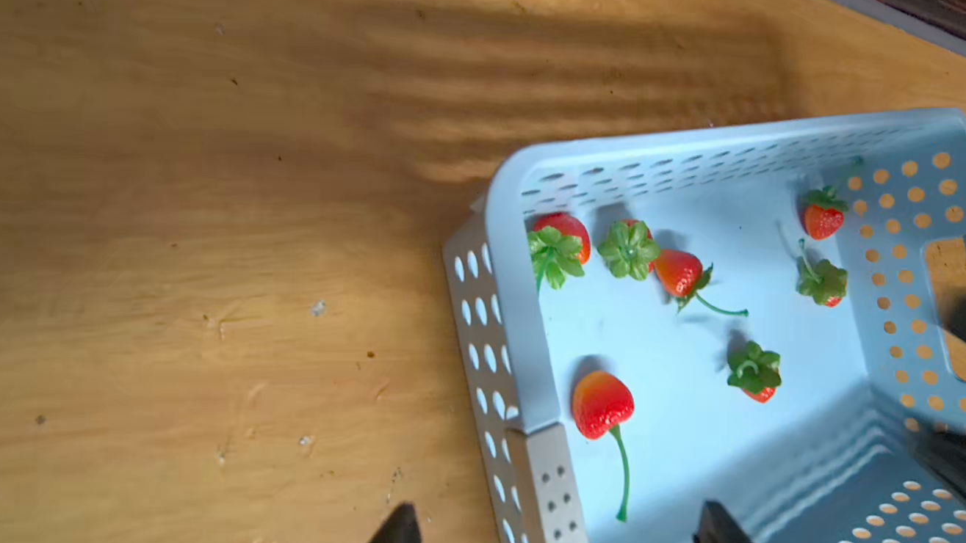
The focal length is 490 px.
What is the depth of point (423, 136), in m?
0.206
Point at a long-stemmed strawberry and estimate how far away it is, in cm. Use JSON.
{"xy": [631, 252], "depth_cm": 23.3}
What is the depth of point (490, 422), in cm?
17.7
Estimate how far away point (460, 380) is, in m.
0.199
